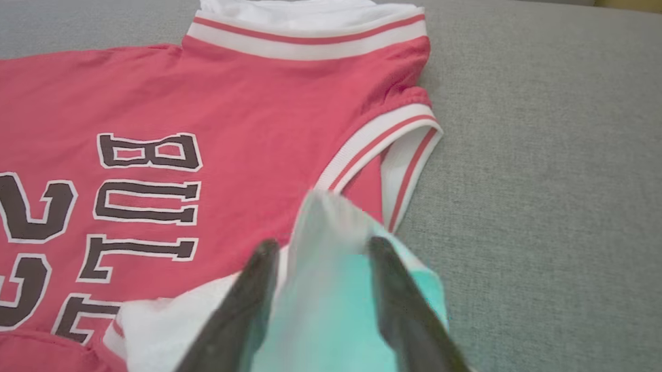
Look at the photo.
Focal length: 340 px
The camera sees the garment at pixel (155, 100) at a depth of 226 mm.
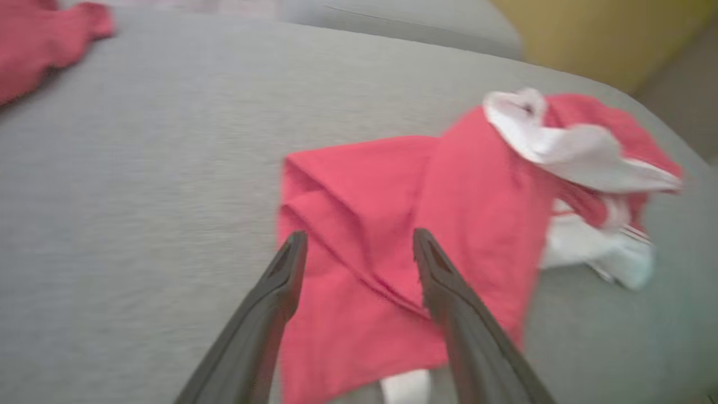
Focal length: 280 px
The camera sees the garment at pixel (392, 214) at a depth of 183 mm.
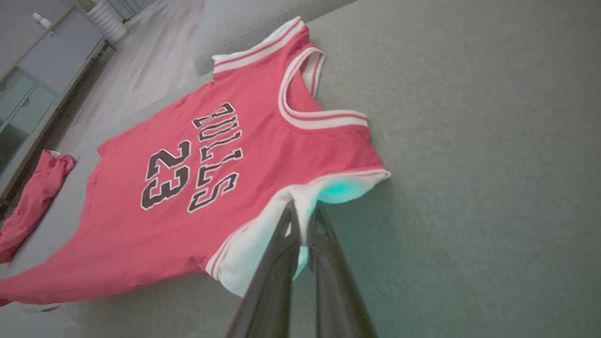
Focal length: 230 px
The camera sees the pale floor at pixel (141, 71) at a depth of 1767 mm.
